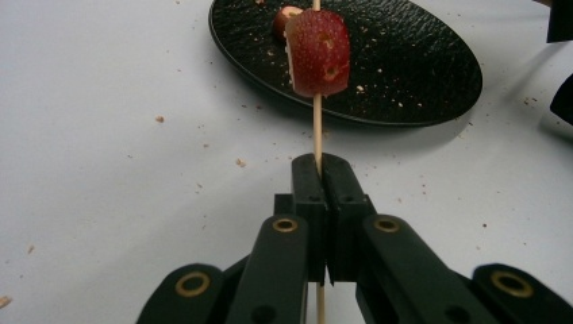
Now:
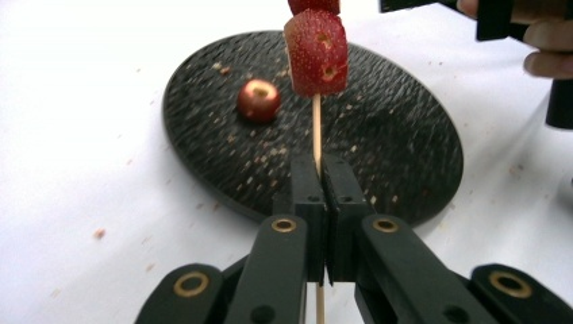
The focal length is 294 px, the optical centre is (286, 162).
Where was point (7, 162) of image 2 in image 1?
[75, 64]
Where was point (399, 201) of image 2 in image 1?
[423, 107]
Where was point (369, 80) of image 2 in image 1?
[392, 19]
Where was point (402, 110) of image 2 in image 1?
[423, 43]
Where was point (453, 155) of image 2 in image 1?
[472, 77]
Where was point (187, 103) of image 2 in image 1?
[229, 22]
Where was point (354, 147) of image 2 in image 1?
[380, 70]
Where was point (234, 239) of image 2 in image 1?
[276, 131]
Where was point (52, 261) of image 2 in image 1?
[123, 135]
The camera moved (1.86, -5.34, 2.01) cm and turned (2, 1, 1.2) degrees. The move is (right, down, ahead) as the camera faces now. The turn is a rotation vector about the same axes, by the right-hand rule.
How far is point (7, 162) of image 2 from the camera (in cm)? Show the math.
Match in image 1: (75, 64)
Lens distortion: small
With the camera's turn undone = (75, 64) rotated by (-2, -1, -1.2) degrees = (68, 79)
Disparity in y = 79 - 162 = -83 px
Pixels from centre = 79 - 162 = -83 px
Depth = (focal length · move down - pixels from centre · move ahead) / disparity = (294 · (-5.34) - (-83) · 2.01) / (-83) = (-1569.96 - (-166.83)) / (-83) = -1403.13 / (-83) = 16.9 cm
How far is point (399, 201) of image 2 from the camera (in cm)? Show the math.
Match in image 1: (423, 107)
Lens distortion: small
With the camera's turn undone = (423, 107) rotated by (-2, -1, -1.2) degrees = (415, 115)
Disparity in y = 115 - 201 = -86 px
Pixels from centre = 115 - 162 = -47 px
Depth = (focal length · move down - pixels from centre · move ahead) / disparity = (294 · (-5.34) - (-47) · 2.01) / (-86) = (-1569.96 - (-94.47)) / (-86) = -1475.49 / (-86) = 17.2 cm
